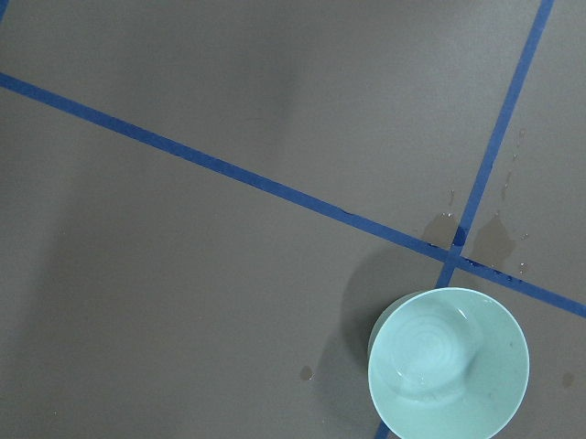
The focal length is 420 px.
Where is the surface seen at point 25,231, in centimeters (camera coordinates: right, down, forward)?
(-20.6, 0.8, 32.6)

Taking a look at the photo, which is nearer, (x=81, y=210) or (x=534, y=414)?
(x=81, y=210)

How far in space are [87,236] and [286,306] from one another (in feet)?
0.539

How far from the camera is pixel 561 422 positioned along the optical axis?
1.175ft

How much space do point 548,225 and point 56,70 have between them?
411 millimetres

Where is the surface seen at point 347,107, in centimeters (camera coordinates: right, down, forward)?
(4.3, -9.1, 33.8)

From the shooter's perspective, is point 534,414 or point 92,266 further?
point 534,414

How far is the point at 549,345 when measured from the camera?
355 millimetres

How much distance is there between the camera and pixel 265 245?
0.338 metres

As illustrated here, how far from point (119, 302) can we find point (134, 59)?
0.617 feet

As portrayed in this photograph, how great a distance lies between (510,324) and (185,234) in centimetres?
25.1

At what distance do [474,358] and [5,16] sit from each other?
1.481ft

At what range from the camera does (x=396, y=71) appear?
33.9cm

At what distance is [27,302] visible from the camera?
32.8 cm

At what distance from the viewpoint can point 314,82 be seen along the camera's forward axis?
0.335 m

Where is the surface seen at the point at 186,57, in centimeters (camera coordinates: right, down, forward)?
(-8.3, -12.7, 32.8)

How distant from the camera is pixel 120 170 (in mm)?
329

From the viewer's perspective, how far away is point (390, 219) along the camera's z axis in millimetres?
343

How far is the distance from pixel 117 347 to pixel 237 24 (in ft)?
0.886

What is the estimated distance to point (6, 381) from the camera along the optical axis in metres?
0.329
